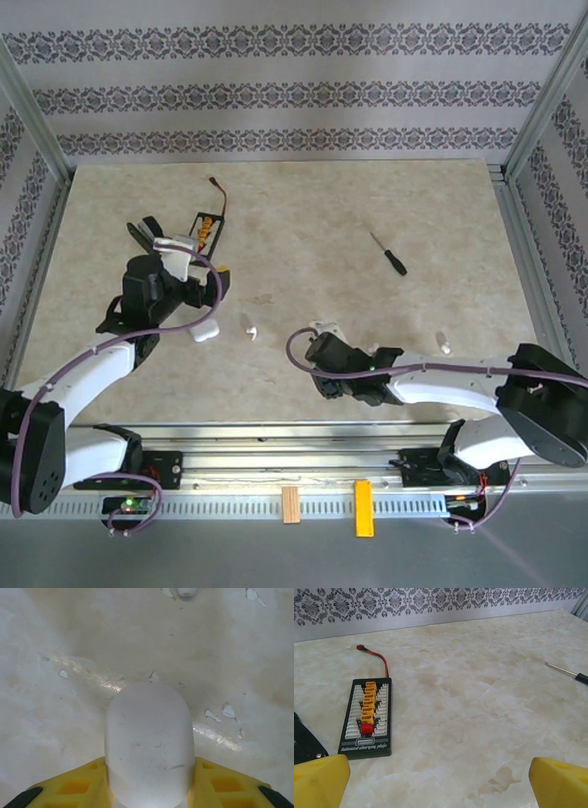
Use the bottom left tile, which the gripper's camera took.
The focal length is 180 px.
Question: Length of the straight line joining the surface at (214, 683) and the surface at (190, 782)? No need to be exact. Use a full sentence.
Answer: The vector from the surface at (214, 683) to the surface at (190, 782) has a length of 6 cm.

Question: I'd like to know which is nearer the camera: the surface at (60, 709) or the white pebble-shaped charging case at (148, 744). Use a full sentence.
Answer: Out of the surface at (60, 709) and the white pebble-shaped charging case at (148, 744), closest to the camera is the white pebble-shaped charging case at (148, 744).

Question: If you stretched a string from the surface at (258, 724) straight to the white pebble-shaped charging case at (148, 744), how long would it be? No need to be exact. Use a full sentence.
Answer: The white pebble-shaped charging case at (148, 744) lies at a distance from the surface at (258, 724) of about 7 cm.

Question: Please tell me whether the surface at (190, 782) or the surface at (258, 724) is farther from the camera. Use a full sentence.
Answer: Of the surface at (190, 782) and the surface at (258, 724), the camera is farther from the surface at (258, 724).

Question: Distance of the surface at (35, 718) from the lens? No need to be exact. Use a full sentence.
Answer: In this image, the depth of the surface at (35, 718) is roughly 11 cm.

